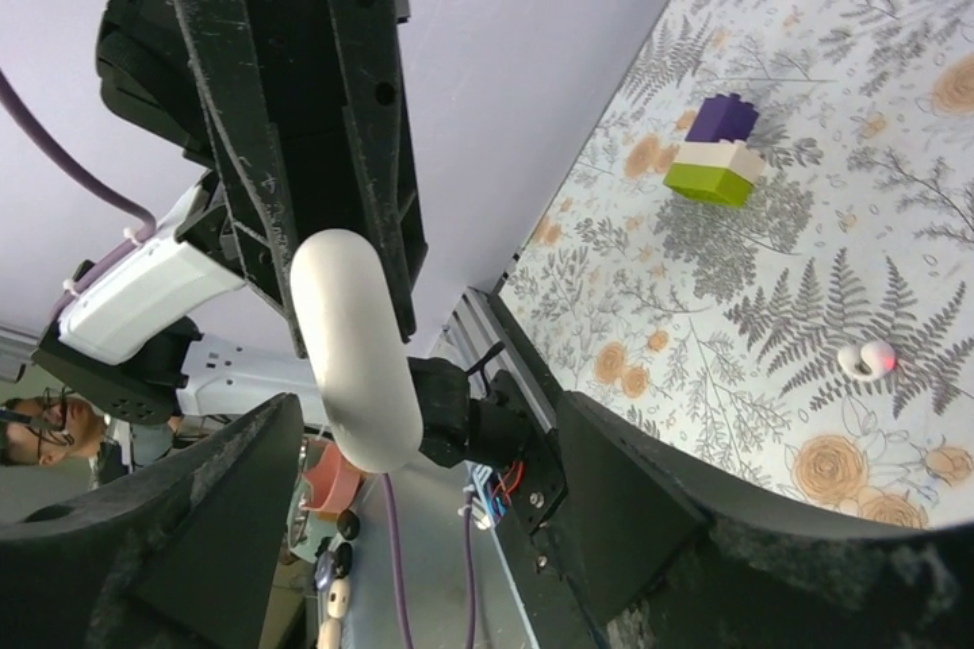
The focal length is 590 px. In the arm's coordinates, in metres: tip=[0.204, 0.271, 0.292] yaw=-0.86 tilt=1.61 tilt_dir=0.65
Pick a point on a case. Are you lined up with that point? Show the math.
Case: at (353, 345)
Going straight down, the gripper lands at: (428, 402)
Gap right in the image ≈ 0.007 m (measured in the arm's xy plane; from this camera angle, the point appears left of the landing spot)
Gap up in the image ≈ 0.003 m
Image right, in the arm's axes = (cos(yaw), sin(yaw)) = (cos(-0.86), sin(-0.86)) = (0.652, -0.758)
Image up, in the arm's axes = (-sin(yaw), cos(yaw)) = (0.758, 0.652)
Move = gap right × image right + gap up × image up = 0.007 × (0.652, -0.758) + 0.003 × (0.758, 0.652) = (0.007, -0.003) m
New position = tip + move = (0.204, 0.271) + (0.007, -0.003) = (0.211, 0.268) m
Length of the move = √(0.007² + (-0.003)²) = 0.008 m
Lined up (within 0.02 m)? 0.008 < 0.02, so yes
